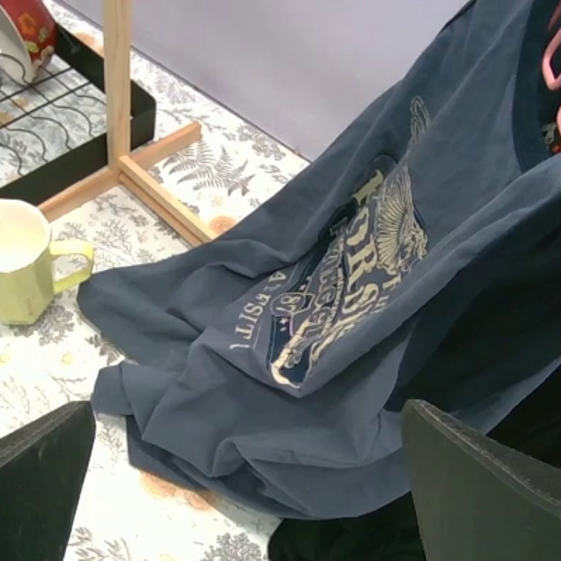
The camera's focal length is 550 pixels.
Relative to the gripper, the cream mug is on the left.
